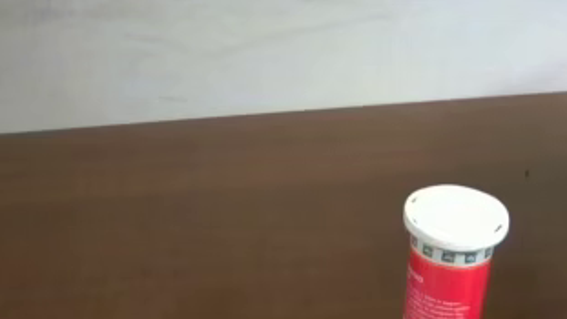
[request] Find the true width of the white cap. Give it in cm. Leave out the unit.
[reply] 3.4
[request] How far away from the viewer does the white cap sit (cm)? Leave out the unit.
[reply] 20.0
